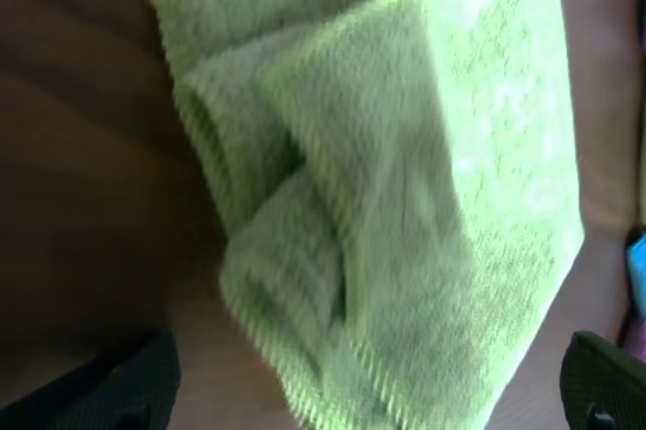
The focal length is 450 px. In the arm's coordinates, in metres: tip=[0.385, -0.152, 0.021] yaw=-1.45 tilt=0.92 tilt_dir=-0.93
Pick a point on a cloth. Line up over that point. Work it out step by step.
Cloth: at (369, 73)
Spot straight below the gripper: (356, 351)
Offset right in the picture ~ 0.000 m
Offset up in the picture ~ 0.058 m
Picture right, in the arm's axes = (cos(yaw), sin(yaw)) = (cos(-1.45), sin(-1.45)) = (0.121, -0.993)
Picture up, in the arm's axes = (-sin(yaw), cos(yaw)) = (0.993, 0.121)
Move = offset right * picture right + offset up * picture up = 0.000 * (0.121, -0.993) + 0.058 * (0.993, 0.121) = (0.058, 0.007) m
Goal = tip + move = (0.385, -0.152) + (0.058, 0.007) = (0.443, -0.145) m
Distance to move = sqrt(0.058**2 + 0.007**2) = 0.058 m
Lined up already (within 0.02 m)? 0.058 >= 0.02, so no
